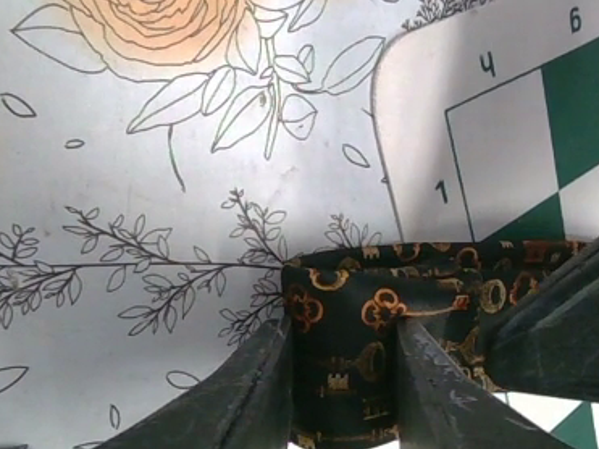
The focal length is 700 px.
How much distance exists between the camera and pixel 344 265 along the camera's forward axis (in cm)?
15.8

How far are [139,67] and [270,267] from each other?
1.94 inches

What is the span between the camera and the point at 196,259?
14.2 centimetres

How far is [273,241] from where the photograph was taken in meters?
0.152

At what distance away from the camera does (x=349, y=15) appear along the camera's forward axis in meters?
0.155

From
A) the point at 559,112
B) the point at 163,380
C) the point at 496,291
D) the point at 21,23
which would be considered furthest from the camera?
the point at 559,112

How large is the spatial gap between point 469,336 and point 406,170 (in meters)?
0.043

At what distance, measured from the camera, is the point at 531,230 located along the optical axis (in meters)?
0.196

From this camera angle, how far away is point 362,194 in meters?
0.163

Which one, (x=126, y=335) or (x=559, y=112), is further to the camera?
(x=559, y=112)

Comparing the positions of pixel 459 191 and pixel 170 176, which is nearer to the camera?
pixel 170 176

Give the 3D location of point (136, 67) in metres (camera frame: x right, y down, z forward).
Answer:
(-0.030, -0.029, 0.131)

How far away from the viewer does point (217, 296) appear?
5.74 inches

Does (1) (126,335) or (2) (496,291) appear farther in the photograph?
(2) (496,291)

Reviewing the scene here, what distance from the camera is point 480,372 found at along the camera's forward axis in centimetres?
15.4

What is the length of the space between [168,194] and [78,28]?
0.034m

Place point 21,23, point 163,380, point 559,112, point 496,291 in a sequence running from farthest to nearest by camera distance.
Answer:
point 559,112 → point 496,291 → point 163,380 → point 21,23

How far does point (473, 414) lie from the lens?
0.293 feet

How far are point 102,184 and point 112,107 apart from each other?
1.4 centimetres

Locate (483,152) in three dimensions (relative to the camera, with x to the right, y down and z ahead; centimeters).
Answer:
(4.9, -1.9, 18.0)

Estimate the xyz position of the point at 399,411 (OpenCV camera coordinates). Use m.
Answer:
(0.019, 0.036, 0.132)

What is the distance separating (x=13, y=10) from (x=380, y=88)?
3.06 inches

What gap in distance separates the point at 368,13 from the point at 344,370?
80mm
